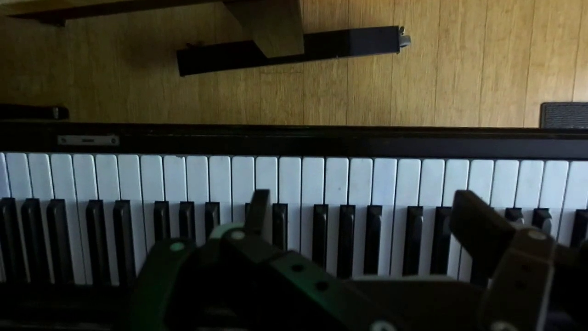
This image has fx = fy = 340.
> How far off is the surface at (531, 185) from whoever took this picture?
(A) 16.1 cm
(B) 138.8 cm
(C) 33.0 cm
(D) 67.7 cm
C
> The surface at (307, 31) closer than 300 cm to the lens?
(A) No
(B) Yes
B
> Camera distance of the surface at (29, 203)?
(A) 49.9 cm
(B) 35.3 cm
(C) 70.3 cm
B
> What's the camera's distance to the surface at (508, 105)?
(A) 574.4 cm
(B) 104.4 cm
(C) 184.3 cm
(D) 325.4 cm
B
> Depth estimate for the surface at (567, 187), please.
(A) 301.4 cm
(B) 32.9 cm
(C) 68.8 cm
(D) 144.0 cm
B
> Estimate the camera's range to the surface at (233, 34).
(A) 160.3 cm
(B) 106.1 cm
B
